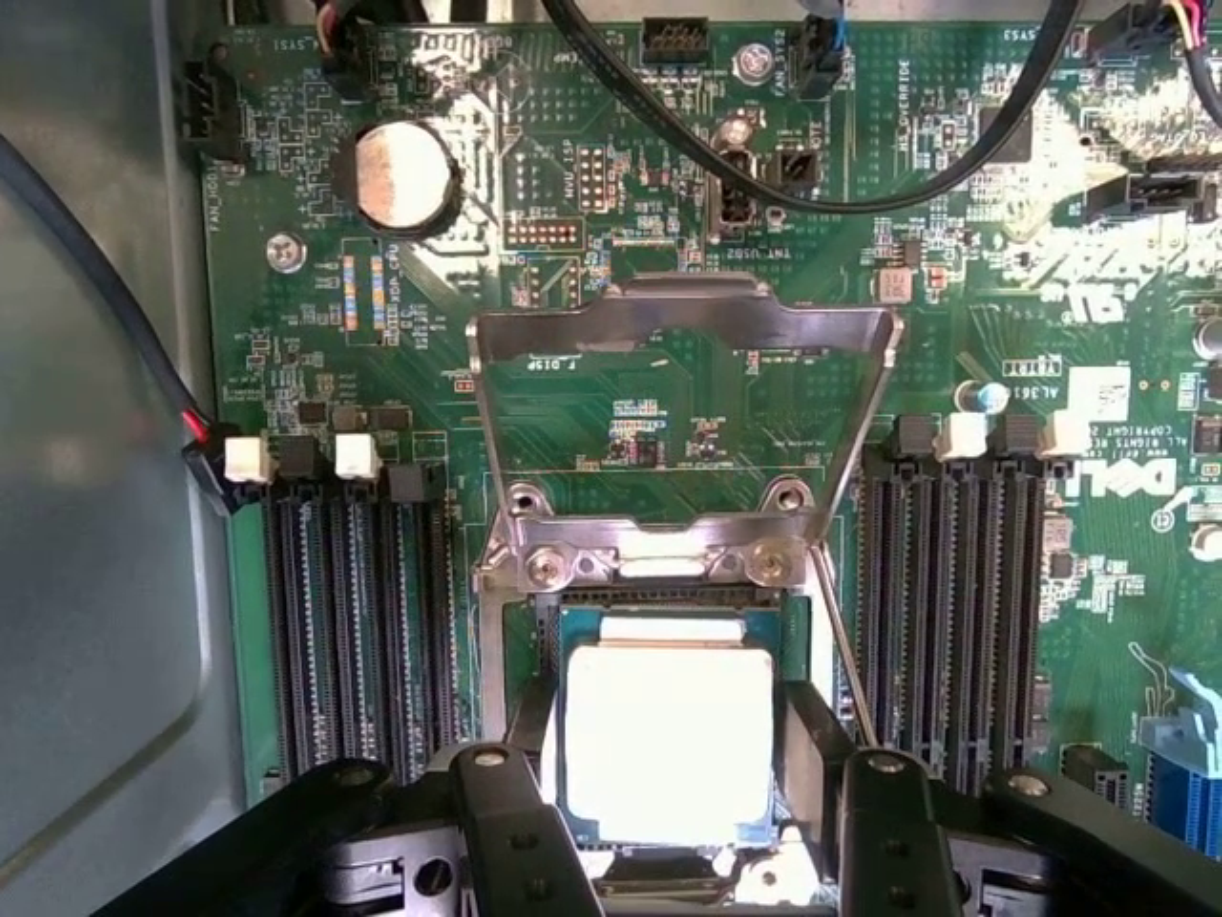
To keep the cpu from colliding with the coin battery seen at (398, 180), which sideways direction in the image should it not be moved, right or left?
left

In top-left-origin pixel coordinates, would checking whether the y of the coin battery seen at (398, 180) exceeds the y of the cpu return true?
no

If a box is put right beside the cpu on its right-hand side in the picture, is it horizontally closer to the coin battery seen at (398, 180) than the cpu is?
no

